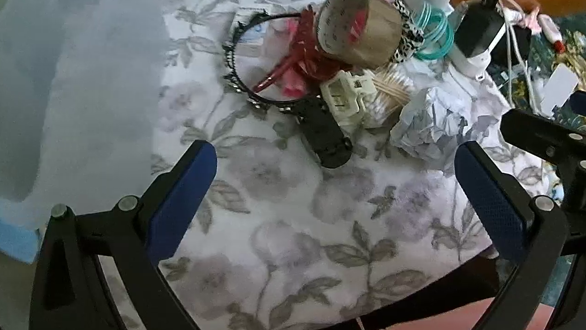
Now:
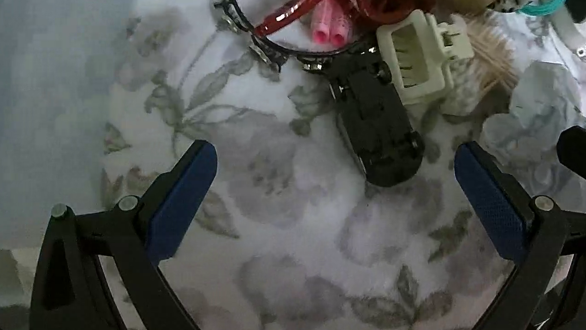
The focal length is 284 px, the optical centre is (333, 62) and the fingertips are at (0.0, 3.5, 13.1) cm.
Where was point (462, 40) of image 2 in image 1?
[368, 83]
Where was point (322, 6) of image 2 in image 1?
[287, 74]
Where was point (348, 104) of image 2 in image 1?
[307, 125]
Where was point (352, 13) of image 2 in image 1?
[305, 76]
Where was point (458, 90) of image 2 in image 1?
[371, 112]
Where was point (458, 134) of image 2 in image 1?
[378, 140]
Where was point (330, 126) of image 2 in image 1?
[298, 141]
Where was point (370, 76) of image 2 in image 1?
[317, 110]
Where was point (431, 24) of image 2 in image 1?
[347, 77]
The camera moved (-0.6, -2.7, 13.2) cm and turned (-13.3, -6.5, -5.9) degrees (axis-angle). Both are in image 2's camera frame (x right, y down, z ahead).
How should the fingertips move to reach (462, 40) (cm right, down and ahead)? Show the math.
Match in image 1: (368, 83)
Lens distortion: too large to triangulate
Depth ≈ 16.1 cm
Right of the camera ≈ 7.9 cm
Down from the camera ≈ -1.3 cm
Offset = (right, down, depth) − fingertips = (7.9, -1.3, 16.1) − (0.0, 3.5, 13.1) = (7.9, -4.8, 3.0) cm
Would the fingertips close on that exact spot? no
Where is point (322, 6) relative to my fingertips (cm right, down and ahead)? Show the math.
Match in image 1: (287, 74)
Lens distortion: small
With the camera's turn undone = (287, 74) rotated by (13.3, 6.5, 5.9) degrees = (322, 5)
Disparity in y = 5 − 6 = -1 px, too small to triangulate
Depth ≈ 18.5 cm
Right of the camera = (x − centre x) × depth ÷ focal length = (322 − 333) × 18.5 ÷ 284 = -0.7 cm
Down from the camera = (y − centre y) × depth ÷ focal length = (6 − 62) × 18.5 ÷ 284 = -3.6 cm
Offset = (right, down, depth) − fingertips = (-0.7, -3.6, 18.5) − (0.0, 3.5, 13.1) = (-0.7, -7.1, 5.4) cm
Would the fingertips close on that exact spot? no
